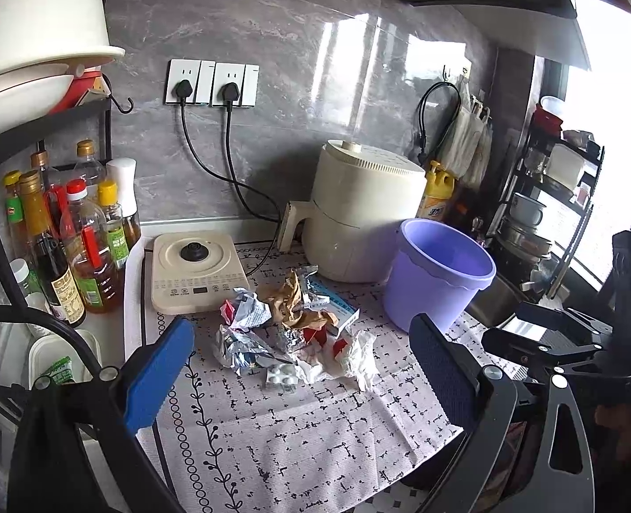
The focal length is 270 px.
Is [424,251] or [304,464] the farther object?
[424,251]

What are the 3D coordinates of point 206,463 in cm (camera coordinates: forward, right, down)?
(22.4, -11.8, 23.9)

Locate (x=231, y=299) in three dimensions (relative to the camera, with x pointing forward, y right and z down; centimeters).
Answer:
(42.2, -13.5, 7.0)

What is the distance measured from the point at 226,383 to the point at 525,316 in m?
0.365

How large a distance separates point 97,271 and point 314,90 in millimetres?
541

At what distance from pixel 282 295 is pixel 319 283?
159mm

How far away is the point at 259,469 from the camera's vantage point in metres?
0.236

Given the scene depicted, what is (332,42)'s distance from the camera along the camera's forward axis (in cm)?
45.4

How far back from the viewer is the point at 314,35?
1.406 feet

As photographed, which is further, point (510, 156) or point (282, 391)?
point (510, 156)

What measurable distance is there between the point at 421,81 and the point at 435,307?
604 millimetres

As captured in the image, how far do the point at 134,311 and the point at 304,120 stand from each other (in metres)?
0.505

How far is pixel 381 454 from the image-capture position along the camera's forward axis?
0.276 metres

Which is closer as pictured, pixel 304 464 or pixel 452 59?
pixel 304 464

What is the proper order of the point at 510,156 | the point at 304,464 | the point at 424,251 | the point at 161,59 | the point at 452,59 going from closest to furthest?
the point at 304,464 < the point at 161,59 < the point at 424,251 < the point at 452,59 < the point at 510,156

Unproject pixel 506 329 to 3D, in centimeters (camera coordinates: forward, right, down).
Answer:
(52.2, 46.4, 18.2)

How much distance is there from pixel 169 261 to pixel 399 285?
1.378 ft

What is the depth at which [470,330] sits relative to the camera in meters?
0.497

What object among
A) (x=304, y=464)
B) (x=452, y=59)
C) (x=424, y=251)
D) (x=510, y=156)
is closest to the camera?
(x=304, y=464)

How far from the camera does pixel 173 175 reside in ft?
1.568

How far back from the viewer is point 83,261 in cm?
29.0

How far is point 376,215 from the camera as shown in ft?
1.558

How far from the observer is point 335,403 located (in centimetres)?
33.6
